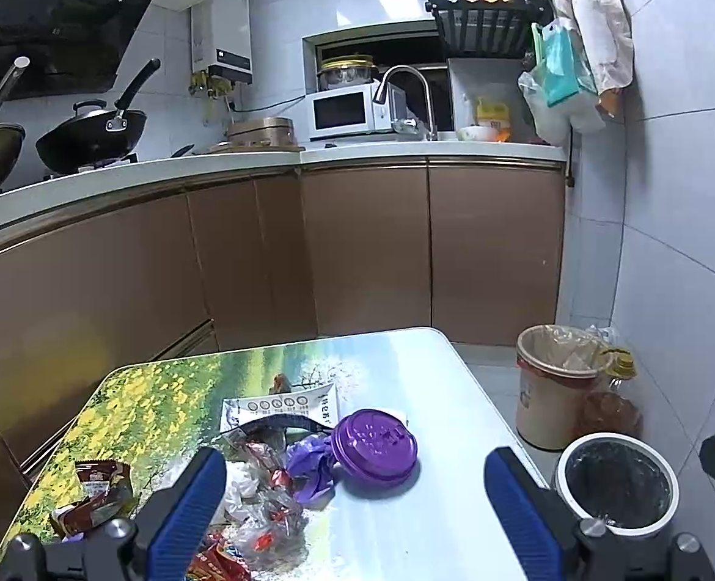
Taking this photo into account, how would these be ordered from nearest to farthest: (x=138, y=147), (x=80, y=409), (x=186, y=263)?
(x=80, y=409) → (x=186, y=263) → (x=138, y=147)

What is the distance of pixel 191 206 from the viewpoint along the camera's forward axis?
2.530 ft

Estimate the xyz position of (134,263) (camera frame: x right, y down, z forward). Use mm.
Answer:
(-415, -64, 617)

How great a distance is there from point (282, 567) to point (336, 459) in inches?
4.43

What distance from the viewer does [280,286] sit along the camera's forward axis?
46.62 inches

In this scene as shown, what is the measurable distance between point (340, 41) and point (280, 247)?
135.3 centimetres

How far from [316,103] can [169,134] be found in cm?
72.5

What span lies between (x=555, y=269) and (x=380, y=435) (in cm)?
106.5

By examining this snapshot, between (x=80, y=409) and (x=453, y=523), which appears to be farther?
(x=80, y=409)

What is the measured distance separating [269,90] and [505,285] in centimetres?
149.1

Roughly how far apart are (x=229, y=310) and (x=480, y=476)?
0.771 metres

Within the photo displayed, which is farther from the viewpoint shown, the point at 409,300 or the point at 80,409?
the point at 409,300

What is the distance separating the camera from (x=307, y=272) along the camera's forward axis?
1.387m

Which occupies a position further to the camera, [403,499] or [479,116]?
[479,116]

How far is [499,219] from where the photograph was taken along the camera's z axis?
1.150m

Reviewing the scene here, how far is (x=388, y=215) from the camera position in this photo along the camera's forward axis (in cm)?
125.6

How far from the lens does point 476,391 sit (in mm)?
433

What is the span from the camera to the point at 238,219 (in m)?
0.952

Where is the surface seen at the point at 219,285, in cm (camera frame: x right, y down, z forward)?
(-33.7, -1.9, 88.1)

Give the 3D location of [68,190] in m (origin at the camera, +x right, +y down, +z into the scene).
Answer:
(-0.453, -0.181, 0.452)

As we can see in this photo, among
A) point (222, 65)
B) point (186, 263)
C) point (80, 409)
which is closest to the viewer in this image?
point (80, 409)

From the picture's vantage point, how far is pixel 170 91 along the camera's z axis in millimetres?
1307

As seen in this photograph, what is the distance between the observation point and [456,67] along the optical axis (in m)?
1.491
